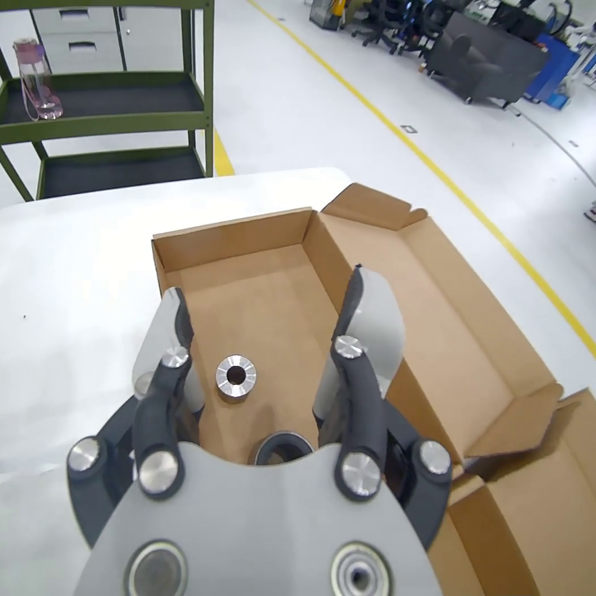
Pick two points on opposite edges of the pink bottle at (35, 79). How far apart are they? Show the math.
True size ≈ 8.2 cm
Endpoints: (21, 84), (48, 75)
Apparent size = √((48 − 21)² + (84 − 75)²) = 28 px
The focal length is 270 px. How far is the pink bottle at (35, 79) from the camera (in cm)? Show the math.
Depth = focal length × true size ÷ apparent size = 270 × 8.2 ÷ 28 = 79.1 cm
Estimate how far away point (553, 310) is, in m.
1.19
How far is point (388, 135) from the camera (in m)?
1.84
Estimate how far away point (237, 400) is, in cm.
27.2
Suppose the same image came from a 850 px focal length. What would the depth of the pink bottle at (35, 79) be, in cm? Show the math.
Depth = focal length × true size ÷ apparent size = 850 × 8.2 ÷ 28 = 248.9 cm
